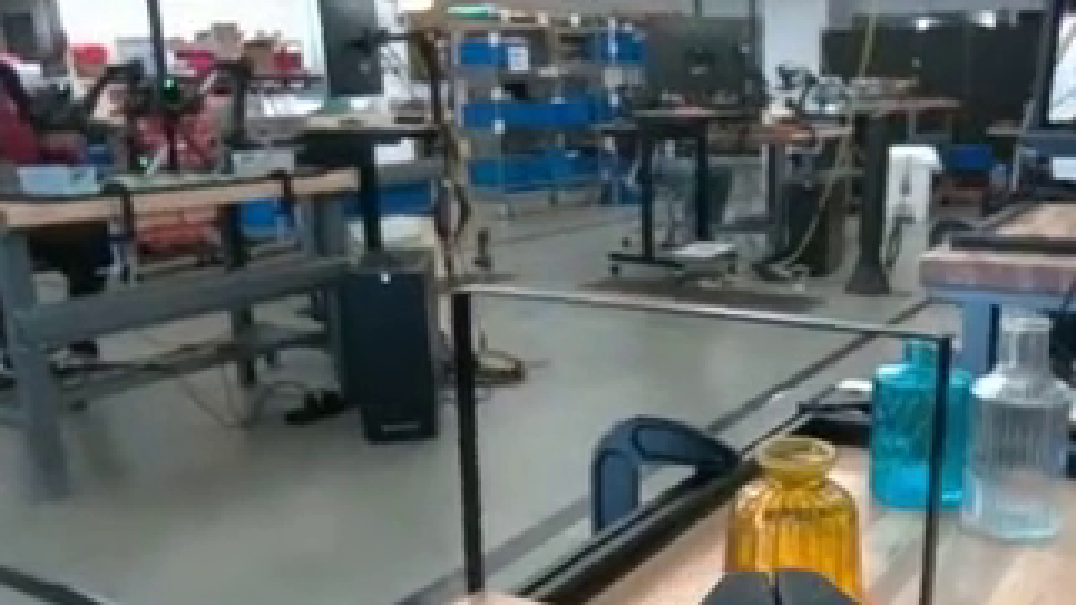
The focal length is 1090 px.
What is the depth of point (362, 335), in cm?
363.7
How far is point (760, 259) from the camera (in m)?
5.60
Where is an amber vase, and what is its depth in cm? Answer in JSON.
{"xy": [796, 513], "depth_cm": 45.2}
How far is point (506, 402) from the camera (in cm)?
404.3
